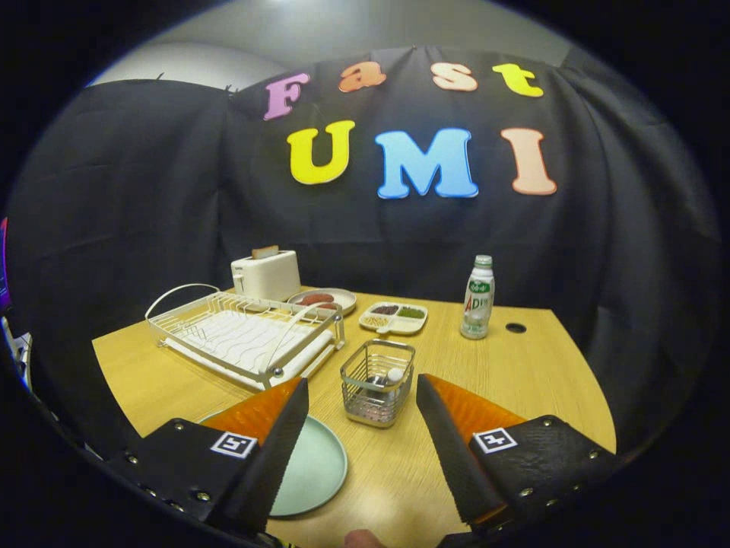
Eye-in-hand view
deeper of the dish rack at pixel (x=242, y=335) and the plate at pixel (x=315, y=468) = the dish rack
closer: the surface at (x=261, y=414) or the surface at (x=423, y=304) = the surface at (x=261, y=414)
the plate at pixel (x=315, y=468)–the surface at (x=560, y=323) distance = 679 millimetres
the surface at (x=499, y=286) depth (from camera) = 770 millimetres
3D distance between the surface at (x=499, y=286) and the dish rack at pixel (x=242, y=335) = 797 millimetres
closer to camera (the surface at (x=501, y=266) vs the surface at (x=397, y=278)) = the surface at (x=501, y=266)
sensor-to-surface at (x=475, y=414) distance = 89 millimetres
